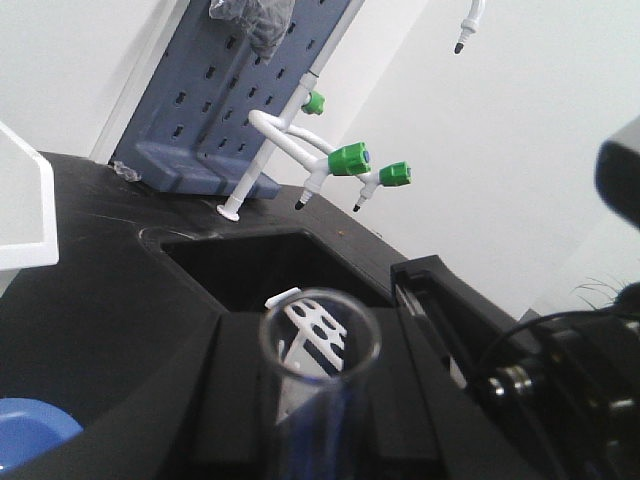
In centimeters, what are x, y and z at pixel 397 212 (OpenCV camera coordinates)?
(25.4, -1.9, 142.1)

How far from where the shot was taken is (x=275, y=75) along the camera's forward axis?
95.5cm

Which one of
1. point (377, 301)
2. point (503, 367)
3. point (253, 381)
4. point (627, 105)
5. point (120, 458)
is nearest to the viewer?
point (120, 458)

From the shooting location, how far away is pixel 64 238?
20.53 inches

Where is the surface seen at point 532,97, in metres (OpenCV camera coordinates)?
(0.571, -0.313, 1.267)

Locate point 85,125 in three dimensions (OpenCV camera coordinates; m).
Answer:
(-0.322, -0.135, 0.707)

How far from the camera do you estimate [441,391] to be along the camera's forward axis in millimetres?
85

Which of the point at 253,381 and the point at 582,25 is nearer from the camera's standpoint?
the point at 253,381

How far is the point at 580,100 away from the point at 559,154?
13.9 centimetres

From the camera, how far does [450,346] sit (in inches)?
8.32

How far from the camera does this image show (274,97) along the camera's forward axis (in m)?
1.001

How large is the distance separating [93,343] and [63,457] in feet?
1.251

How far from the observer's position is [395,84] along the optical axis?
1.398 m

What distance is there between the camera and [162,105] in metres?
0.760

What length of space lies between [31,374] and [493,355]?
0.316 m

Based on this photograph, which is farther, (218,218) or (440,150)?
(440,150)

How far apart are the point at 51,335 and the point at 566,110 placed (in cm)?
125.6

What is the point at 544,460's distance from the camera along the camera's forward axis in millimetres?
162

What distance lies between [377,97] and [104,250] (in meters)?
1.045

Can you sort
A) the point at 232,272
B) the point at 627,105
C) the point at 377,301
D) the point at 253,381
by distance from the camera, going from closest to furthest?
1. the point at 253,381
2. the point at 232,272
3. the point at 377,301
4. the point at 627,105

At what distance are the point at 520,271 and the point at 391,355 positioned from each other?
133.1 centimetres

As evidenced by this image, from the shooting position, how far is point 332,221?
129.1 cm

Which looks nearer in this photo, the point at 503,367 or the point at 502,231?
the point at 503,367
